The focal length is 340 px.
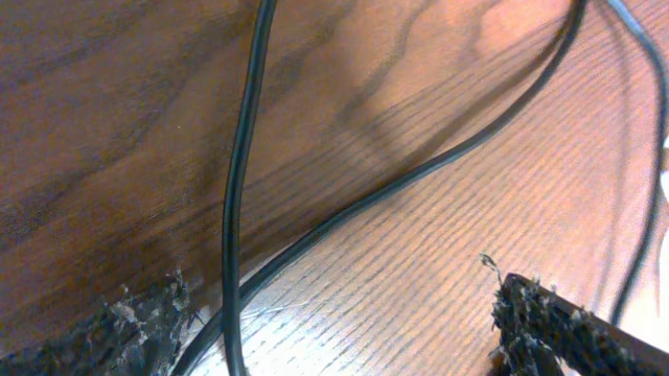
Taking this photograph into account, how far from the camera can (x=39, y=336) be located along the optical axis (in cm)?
8.3

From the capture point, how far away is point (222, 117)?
9.9 cm

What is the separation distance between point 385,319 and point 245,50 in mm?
105

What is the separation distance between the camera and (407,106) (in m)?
0.13

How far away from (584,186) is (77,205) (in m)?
0.23

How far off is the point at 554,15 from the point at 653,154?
129 millimetres

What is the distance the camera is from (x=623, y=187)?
202 mm

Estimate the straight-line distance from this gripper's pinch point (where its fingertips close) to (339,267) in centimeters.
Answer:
2.4

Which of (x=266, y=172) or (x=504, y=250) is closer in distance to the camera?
(x=266, y=172)

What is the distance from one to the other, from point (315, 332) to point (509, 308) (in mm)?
62

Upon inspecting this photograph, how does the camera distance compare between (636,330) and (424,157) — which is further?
(636,330)

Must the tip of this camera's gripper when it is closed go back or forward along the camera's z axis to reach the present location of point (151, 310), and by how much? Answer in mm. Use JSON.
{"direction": "back", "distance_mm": 17}

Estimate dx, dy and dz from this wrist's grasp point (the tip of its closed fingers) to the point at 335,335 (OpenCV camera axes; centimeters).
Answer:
(0.1, 1.7, 2.4)

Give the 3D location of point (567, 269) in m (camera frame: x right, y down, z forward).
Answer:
(0.126, 0.045, 0.180)

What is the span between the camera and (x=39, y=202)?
3.20 inches

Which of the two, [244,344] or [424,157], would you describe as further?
[424,157]

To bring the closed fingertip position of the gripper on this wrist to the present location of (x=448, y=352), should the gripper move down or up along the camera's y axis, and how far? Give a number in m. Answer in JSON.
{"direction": "down", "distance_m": 0.036}

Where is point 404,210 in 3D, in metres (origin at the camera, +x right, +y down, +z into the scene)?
(0.028, 0.009, 0.130)

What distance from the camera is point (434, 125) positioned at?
134 millimetres

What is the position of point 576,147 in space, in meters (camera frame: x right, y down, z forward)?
(0.130, -0.021, 0.178)

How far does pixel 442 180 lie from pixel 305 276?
68 millimetres

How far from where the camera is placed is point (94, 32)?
84mm

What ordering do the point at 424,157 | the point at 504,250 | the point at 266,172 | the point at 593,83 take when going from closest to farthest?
the point at 266,172, the point at 424,157, the point at 504,250, the point at 593,83

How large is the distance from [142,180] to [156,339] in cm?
4.1

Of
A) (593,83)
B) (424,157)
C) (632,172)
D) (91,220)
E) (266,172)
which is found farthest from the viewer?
(632,172)

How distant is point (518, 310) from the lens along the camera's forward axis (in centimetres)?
8.1

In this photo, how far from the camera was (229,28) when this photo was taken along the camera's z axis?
98 millimetres
